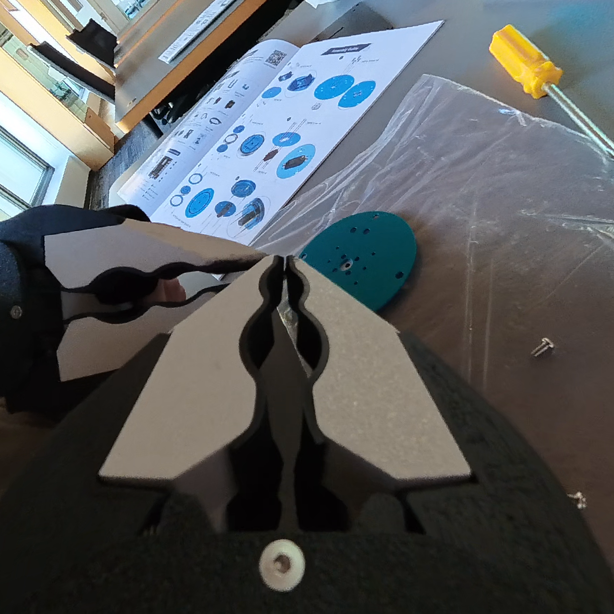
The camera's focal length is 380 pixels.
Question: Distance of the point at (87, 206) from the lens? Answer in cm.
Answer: Approximately 375.2 centimetres.

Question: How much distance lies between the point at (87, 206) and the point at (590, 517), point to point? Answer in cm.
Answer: The distance is about 443.5 centimetres.

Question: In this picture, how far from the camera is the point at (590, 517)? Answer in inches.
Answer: Around 4.7 inches.

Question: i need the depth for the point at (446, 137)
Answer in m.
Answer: About 0.237 metres.

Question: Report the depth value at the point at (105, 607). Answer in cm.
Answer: It's 4.5 centimetres away.

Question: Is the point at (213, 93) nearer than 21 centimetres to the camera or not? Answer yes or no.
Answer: No

